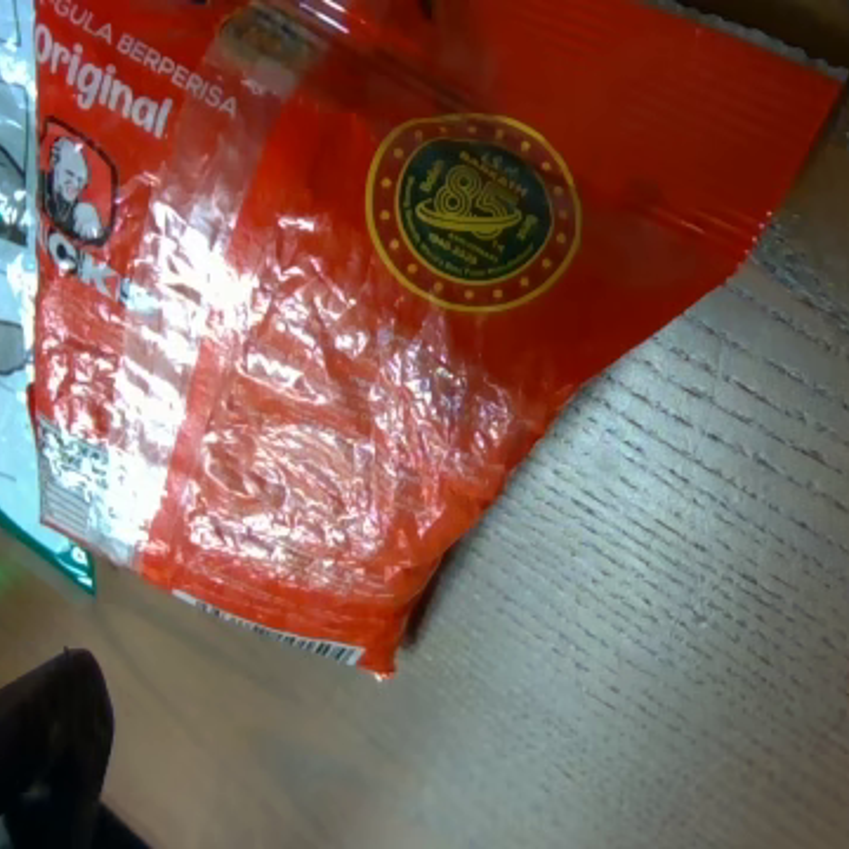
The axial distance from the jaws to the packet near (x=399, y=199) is 3.3 cm.
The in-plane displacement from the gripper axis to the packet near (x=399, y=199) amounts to 0.8 cm to the left and 5.6 cm up.
